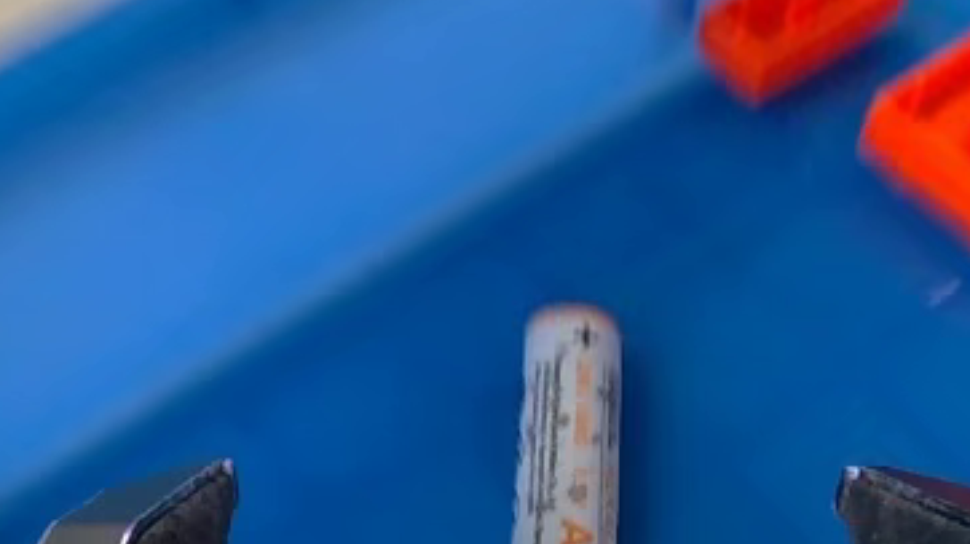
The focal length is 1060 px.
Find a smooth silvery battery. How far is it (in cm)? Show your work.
Pixel: (569, 481)
Edge pixels: (516, 478), (617, 483)
Size in pixels = sqrt((617 - 516)**2 + (483 - 478)**2) = 101 px
Physical size ~ 1.4 cm
Distance from the camera = focal length * physical size / size in pixels = 1060 * 1.4 / 101 = 14.7 cm
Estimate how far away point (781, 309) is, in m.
0.165
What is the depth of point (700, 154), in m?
0.180
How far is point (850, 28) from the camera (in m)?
0.178
